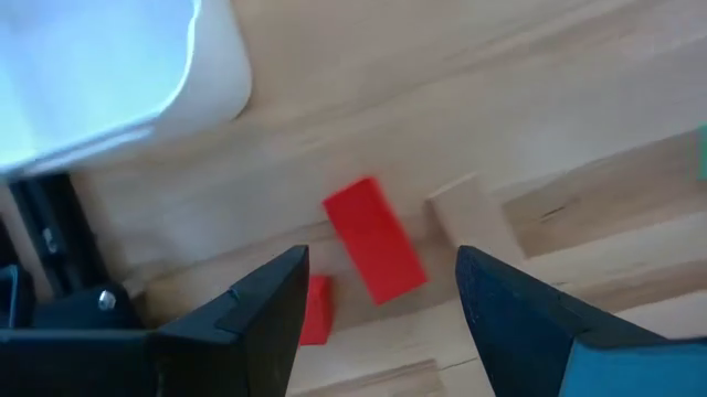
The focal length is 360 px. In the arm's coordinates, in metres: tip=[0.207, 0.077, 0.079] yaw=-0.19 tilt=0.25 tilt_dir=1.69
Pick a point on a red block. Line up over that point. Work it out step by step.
Red block: pixel (367, 225)
Going straight down, the gripper lands at: (388, 223)
Offset right in the picture: about -0.010 m
Offset up in the picture: about -0.001 m
Picture right, in the arm's axes = (cos(yaw), sin(yaw)) = (cos(-0.19), sin(-0.19)) = (0.982, -0.189)
Picture up, in the arm's axes = (-sin(yaw), cos(yaw)) = (0.189, 0.982)
Move = offset right * picture right + offset up * picture up = -0.010 * (0.982, -0.189) + (-0.001) * (0.189, 0.982) = (-0.010, 0.001) m
Goal = tip + move = (0.207, 0.077) + (-0.010, 0.001) = (0.197, 0.078) m
Length of the move = sqrt((-0.010)^2 + 0.001^2) = 0.010 m
Lined up before moving (within 0.02 m)? 0.010 < 0.02, so yes
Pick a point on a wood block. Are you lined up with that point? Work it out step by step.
Wood block: pixel (467, 210)
Going straight down, the gripper lands at: (388, 223)
Offset right in the picture: about 0.045 m
Offset up in the picture: about 0.005 m
Picture right, in the arm's axes = (cos(yaw), sin(yaw)) = (cos(-0.19), sin(-0.19)) = (0.982, -0.189)
Picture up, in the arm's axes = (-sin(yaw), cos(yaw)) = (0.189, 0.982)
Move = offset right * picture right + offset up * picture up = 0.045 * (0.982, -0.189) + 0.005 * (0.189, 0.982) = (0.045, -0.004) m
Goal = tip + move = (0.207, 0.077) + (0.045, -0.004) = (0.252, 0.073) m
Length of the move = sqrt(0.045^2 + (-0.004)^2) = 0.045 m
Lined up (within 0.02 m)? 0.045 >= 0.02, so no
